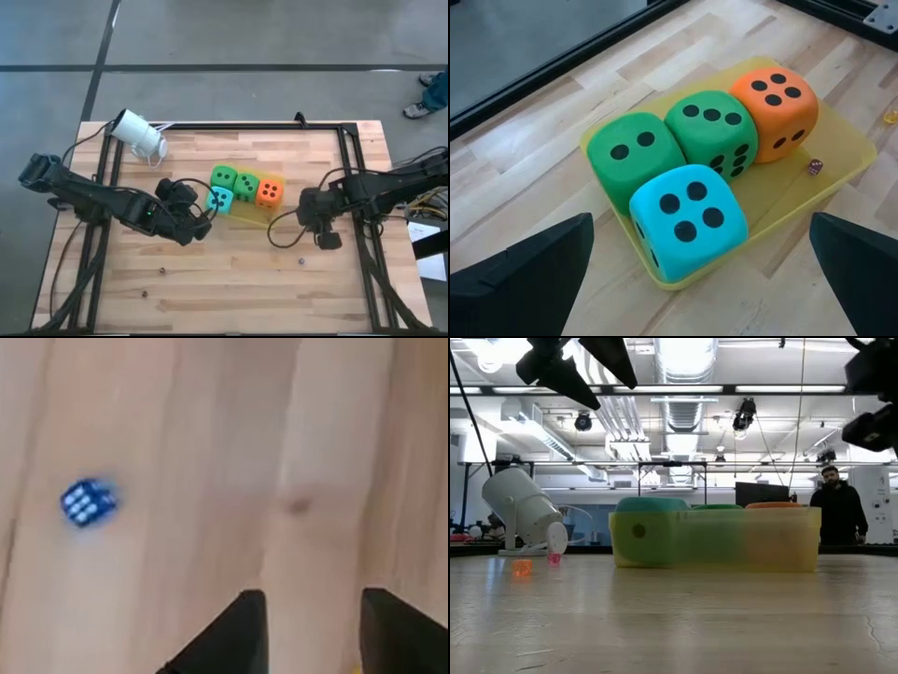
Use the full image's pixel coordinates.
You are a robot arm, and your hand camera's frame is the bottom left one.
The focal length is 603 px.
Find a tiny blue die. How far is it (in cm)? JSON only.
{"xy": [84, 501], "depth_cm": 20.3}
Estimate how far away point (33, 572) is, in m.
0.22
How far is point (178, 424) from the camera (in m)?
0.21
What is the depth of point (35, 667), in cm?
22.2
